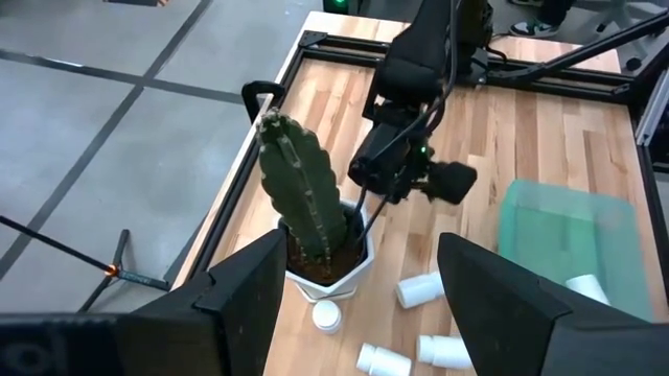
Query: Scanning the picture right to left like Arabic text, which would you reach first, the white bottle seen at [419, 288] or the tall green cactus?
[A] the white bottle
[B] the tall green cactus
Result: [A] the white bottle
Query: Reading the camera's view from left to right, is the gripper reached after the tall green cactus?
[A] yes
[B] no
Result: [A] yes
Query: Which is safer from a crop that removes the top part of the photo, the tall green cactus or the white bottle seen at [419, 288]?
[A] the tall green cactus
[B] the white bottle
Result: [B] the white bottle
